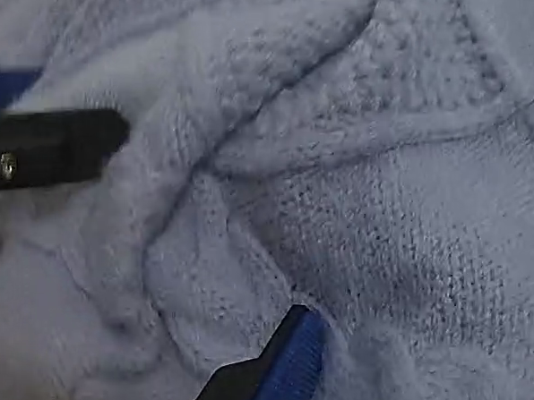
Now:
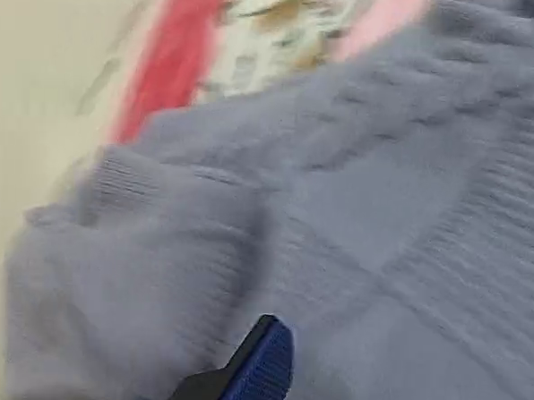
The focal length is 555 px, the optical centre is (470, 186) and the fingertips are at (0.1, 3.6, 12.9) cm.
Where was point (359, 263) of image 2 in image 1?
[506, 73]
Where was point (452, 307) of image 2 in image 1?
out of view
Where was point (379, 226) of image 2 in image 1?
out of view
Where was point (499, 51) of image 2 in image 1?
out of view
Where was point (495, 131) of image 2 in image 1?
out of view
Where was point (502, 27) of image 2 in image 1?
out of view
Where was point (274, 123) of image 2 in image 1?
out of view
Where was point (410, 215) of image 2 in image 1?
out of view
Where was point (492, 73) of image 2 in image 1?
out of view
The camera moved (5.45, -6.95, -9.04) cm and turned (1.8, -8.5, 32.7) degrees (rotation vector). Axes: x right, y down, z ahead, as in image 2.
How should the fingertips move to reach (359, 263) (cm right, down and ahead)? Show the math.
Same point in image 1: (506, 73)
Lens distortion: small
With the camera's turn undone = (506, 73) rotated by (-1.8, 8.5, -32.7) degrees = (522, 64)
Parallax in y = 64 - 263 = -199 px
Pixels from centre = 64 - 186 = -122 px
Depth = (focal length * move down - pixels from centre * move ahead) / parallax = (555 * (-6.95) - (-122) * (-9.04)) / (-199) = (-3857.25 - 1102.88) / (-199) = -4960.13 / (-199) = 24.9 cm
Right of the camera = (x - centre x) * depth / focal length = (359 - 470) * 24.9 / 555 = -5.0 cm
Down from the camera = (y - centre y) * depth / focal length = (263 - 186) * 24.9 / 555 = 3.5 cm
Offset = (right, down, depth) - fingertips = (-5.0, 3.5, 24.9) - (0.1, 3.6, 12.9) = (-5.1, -0.1, 12.0) cm
Between the fingers? no
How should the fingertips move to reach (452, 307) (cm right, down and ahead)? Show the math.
Same point in image 1: out of view, so can't triangulate
Depth by eye: about 22.2 cm
Right of the camera = (x - centre x) * depth / focal length = (452 - 470) * 22.2 / 555 = -0.7 cm
Down from the camera = (y - centre y) * depth / focal length = (307 - 186) * 22.2 / 555 = 4.8 cm
Offset = (right, down, depth) - fingertips = (-0.7, 4.8, 22.2) - (0.1, 3.6, 12.9) = (-0.8, 1.2, 9.3) cm
Between the fingers? no
